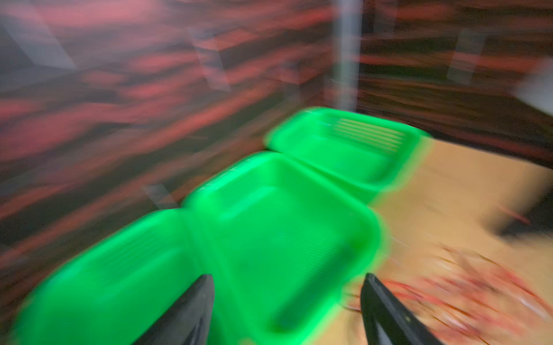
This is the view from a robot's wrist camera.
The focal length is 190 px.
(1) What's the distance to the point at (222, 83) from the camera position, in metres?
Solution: 0.452 metres
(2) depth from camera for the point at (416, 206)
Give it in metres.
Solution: 0.453 metres
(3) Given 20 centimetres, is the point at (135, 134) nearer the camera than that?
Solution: No
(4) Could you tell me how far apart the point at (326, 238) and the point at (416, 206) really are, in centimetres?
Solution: 22.7 centimetres
